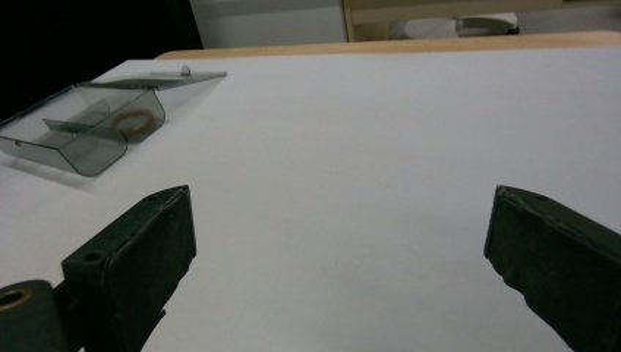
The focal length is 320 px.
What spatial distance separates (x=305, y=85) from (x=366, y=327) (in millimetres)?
302

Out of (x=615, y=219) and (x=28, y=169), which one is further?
(x=28, y=169)

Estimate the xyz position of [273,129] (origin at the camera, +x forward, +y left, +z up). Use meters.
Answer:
(0.329, 0.038, 0.047)

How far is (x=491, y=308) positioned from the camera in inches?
6.14

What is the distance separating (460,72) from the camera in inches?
13.37

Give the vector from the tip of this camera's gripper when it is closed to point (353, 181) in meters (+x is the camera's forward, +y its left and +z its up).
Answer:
(0.134, -0.025, 0.002)

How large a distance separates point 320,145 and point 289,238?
10.4cm

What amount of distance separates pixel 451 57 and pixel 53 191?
464 millimetres

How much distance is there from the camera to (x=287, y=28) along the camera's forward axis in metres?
1.538

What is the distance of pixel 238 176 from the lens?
28.3 cm

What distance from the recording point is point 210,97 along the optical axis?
430 mm

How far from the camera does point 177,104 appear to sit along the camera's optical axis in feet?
1.420

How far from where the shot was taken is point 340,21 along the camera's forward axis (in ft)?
4.709

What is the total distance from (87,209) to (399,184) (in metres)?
0.280

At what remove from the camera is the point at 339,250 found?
201 mm

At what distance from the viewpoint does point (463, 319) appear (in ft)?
0.510

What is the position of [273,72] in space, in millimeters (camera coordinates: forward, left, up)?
(450, 52, 145)

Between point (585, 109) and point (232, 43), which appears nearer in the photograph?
point (585, 109)

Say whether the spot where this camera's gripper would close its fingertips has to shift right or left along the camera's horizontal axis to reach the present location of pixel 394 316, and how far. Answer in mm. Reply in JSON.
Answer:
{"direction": "right", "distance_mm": 35}

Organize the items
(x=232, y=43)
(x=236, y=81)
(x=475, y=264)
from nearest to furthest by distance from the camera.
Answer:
(x=475, y=264) < (x=236, y=81) < (x=232, y=43)

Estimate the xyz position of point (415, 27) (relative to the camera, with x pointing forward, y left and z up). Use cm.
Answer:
(172.7, -57.4, 80.9)

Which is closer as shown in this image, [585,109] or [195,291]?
[195,291]

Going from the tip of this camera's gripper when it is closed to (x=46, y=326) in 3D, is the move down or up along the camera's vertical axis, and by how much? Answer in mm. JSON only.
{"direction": "down", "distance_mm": 17}

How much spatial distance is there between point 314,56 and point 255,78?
0.092 meters

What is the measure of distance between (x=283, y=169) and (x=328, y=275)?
0.371ft

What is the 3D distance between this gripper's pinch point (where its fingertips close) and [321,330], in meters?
0.092

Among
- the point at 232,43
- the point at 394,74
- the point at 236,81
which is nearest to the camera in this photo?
the point at 394,74
